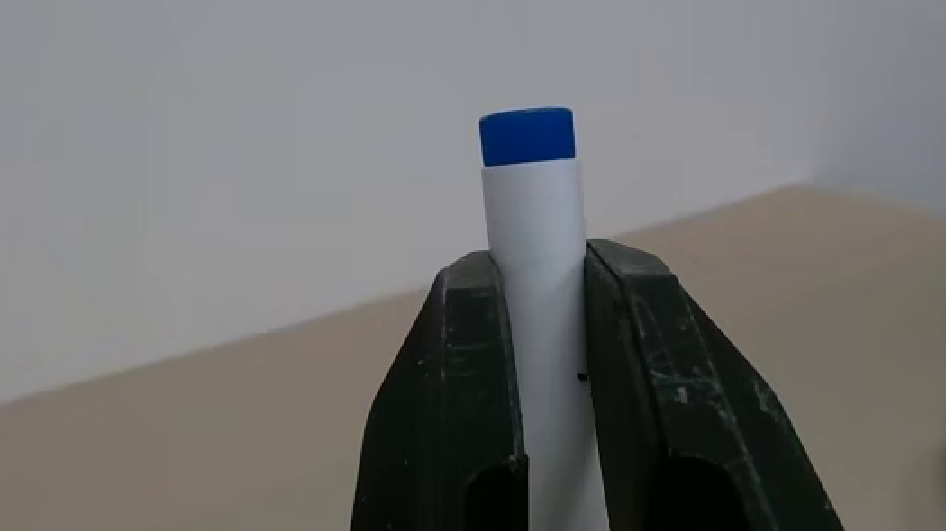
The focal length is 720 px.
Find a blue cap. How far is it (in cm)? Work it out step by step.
Pixel: (534, 134)
Opposite edges: (482, 140), (572, 131)
Apparent size = sqrt((572 - 482)^2 + (140 - 131)^2) = 90 px
True size: about 1.2 cm
Distance = focal length * true size / apparent size = 720 * 1.2 / 90 = 9.6 cm
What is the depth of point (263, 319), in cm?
54.2
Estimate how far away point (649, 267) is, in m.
0.08
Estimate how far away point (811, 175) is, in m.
0.81
